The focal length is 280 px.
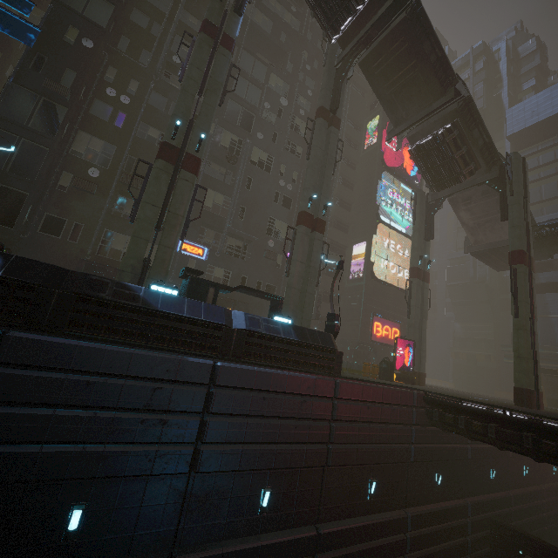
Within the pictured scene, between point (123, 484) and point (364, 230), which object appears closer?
point (123, 484)

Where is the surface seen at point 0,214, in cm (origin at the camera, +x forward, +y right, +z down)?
(1508, -1505, -351)

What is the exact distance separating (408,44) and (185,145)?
17.2 metres

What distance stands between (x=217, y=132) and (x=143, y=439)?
77.6 feet

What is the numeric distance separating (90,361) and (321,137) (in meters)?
20.1

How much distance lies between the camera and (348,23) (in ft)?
63.5

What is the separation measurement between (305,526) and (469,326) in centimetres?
4915

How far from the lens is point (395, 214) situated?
34.0 metres

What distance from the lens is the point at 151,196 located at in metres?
14.0

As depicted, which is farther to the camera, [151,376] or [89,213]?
[89,213]

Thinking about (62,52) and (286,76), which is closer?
(62,52)

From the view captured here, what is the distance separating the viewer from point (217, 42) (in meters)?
17.7

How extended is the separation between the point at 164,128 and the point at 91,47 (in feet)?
19.5

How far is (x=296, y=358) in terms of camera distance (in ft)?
41.7

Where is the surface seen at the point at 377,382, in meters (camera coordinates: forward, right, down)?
(15.01, 5.28, 5.56)

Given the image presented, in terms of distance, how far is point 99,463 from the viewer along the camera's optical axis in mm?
8086

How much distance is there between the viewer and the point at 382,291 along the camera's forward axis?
103 ft

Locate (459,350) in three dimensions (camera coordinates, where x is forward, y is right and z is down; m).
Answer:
(48.31, 31.18, 12.30)

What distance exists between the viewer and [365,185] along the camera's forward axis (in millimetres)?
34406

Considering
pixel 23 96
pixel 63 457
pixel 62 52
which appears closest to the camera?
pixel 63 457

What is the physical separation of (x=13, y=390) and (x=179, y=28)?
28976mm

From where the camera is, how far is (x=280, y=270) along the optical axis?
84.0ft

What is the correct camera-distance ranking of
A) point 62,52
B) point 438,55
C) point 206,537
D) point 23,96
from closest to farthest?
1. point 206,537
2. point 23,96
3. point 62,52
4. point 438,55
